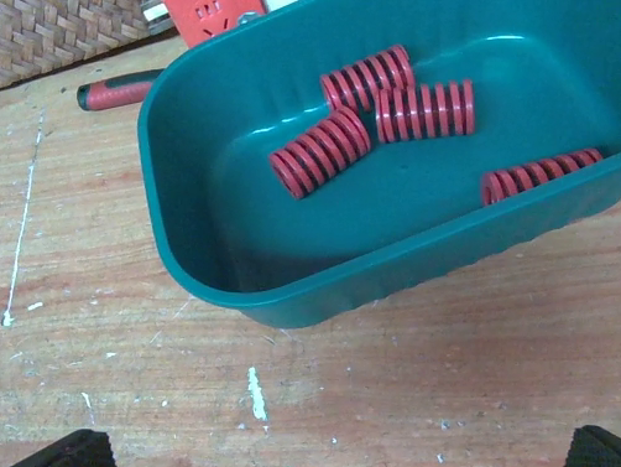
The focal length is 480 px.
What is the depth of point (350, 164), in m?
0.28
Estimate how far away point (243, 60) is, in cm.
26.6
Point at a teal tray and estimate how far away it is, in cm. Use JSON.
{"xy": [612, 71], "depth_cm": 24.3}
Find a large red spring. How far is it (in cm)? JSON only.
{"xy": [337, 141], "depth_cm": 26.3}
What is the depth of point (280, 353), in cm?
24.5
